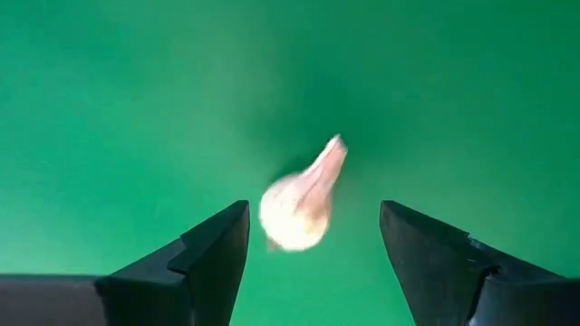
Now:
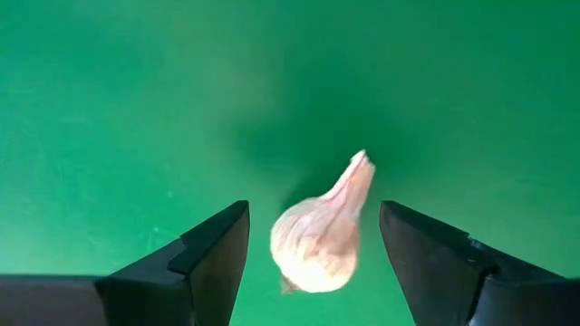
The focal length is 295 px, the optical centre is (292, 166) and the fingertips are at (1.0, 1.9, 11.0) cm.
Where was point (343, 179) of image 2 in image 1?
[318, 160]
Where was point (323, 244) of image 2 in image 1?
[301, 210]
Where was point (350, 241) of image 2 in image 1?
[323, 207]
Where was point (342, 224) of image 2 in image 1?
[316, 194]
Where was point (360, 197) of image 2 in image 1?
[333, 174]
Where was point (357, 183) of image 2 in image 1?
[331, 163]
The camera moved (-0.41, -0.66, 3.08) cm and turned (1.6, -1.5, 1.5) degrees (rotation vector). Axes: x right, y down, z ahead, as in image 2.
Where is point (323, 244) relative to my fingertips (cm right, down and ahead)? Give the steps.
Match in image 1: (301, 210)
Lens distortion: small
Corrected for the turn = (301, 210) rotated by (-1.6, 1.5, -1.5) degrees = (310, 218)
Parallax in y = 218 - 244 = -26 px
Pixels from centre = 218 - 166 = 52 px
Depth = (focal length · move down - pixels from centre · move ahead) / parallax = (295 · (-0.66) - 52 · 3.08) / (-26) = (-194.7 - 160.16) / (-26) = -354.86 / (-26) = 13.6 cm
Right of the camera = (x - centre x) · depth / focal length = (323 - 292) · 13.6 / 295 = 1.4 cm
Down from the camera = (y - centre y) · depth / focal length = (244 - 166) · 13.6 / 295 = 3.6 cm
Offset = (right, down, depth) - fingertips = (1.4, 3.6, 13.6) - (1.0, 1.9, 11.0) = (0.4, 1.7, 2.6) cm
Would closing now pinch that exact spot? no
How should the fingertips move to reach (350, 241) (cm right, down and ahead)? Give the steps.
Match in image 1: (323, 207)
Lens distortion: small
Corrected for the turn = (323, 207) rotated by (-1.6, 1.5, -1.5) degrees = (332, 215)
Parallax in y = 215 - 241 = -26 px
Pixels from centre = 215 - 166 = 49 px
Depth = (focal length · move down - pixels from centre · move ahead) / parallax = (295 · (-0.66) - 49 · 3.08) / (-26) = (-194.7 - 150.92) / (-26) = -345.62 / (-26) = 13.3 cm
Right of the camera = (x - centre x) · depth / focal length = (350 - 292) · 13.3 / 295 = 2.6 cm
Down from the camera = (y - centre y) · depth / focal length = (241 - 166) · 13.3 / 295 = 3.4 cm
Offset = (right, down, depth) - fingertips = (2.6, 3.4, 13.3) - (1.0, 1.9, 11.0) = (1.6, 1.5, 2.3) cm
Would closing now pinch that exact spot? no
